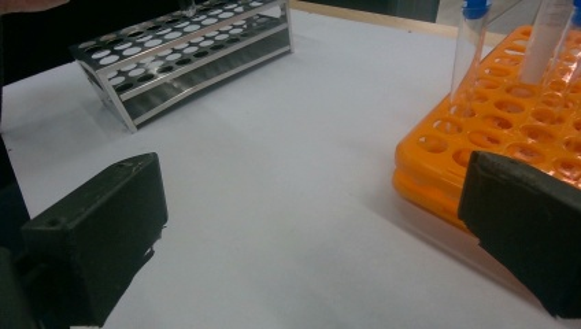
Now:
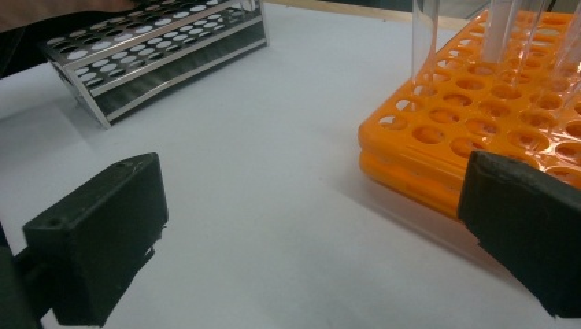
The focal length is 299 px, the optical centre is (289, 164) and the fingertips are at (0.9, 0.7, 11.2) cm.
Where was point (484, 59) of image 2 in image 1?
[522, 80]
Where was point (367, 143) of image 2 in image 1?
[404, 163]
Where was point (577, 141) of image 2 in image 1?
out of view
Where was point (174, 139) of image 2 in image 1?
[200, 145]
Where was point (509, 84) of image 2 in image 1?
[550, 108]
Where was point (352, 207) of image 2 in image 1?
[385, 226]
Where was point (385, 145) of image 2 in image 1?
[424, 168]
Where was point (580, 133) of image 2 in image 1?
out of view
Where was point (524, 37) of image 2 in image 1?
[570, 59]
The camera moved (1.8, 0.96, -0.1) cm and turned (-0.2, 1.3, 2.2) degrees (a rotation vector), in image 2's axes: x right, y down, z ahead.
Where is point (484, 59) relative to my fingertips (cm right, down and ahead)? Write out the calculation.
In image 1: (522, 80)
Lens distortion: small
Without the rotation = (522, 80) rotated by (0.2, -1.3, -2.2) degrees = (508, 72)
Disparity in x = 508 - 484 = 24 px
Pixels from centre = 508 - 289 = 219 px
Depth = (focal length * move right - pixels from centre * move ahead) / disparity = (299 * 1.8 - 219 * (-0.1)) / 24 = (538.2 - (-21.9)) / 24 = 560.1 / 24 = 23.3 cm
Right of the camera = (x - centre x) * depth / focal length = (484 - 289) * 23.3 / 299 = 15.2 cm
Down from the camera = (y - centre y) * depth / focal length = (59 - 164) * 23.3 / 299 = -8.2 cm
Offset = (right, down, depth) - fingertips = (15.2, -8.2, 23.3) - (0.9, 0.7, 11.2) = (14.3, -8.9, 12.1) cm
Is that point where the fingertips would close? no
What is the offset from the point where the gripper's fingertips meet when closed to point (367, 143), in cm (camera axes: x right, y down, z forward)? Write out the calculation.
In image 1: (404, 163)
Lens distortion: small
Without the rotation = (404, 163) rotated by (0.2, -1.3, -2.2) degrees = (396, 158)
Disparity in x = 396 - 367 = 29 px
Pixels from centre = 396 - 289 = 107 px
Depth = (focal length * move right - pixels from centre * move ahead) / disparity = (299 * 1.8 - 107 * (-0.1)) / 29 = (538.2 - (-10.7)) / 29 = 548.9 / 29 = 18.9 cm
Right of the camera = (x - centre x) * depth / focal length = (367 - 289) * 18.9 / 299 = 4.9 cm
Down from the camera = (y - centre y) * depth / focal length = (143 - 164) * 18.9 / 299 = -1.3 cm
Offset = (right, down, depth) - fingertips = (4.9, -1.3, 18.9) - (0.9, 0.7, 11.2) = (4.0, -2.0, 7.7) cm
Is that point where the fingertips would close? no
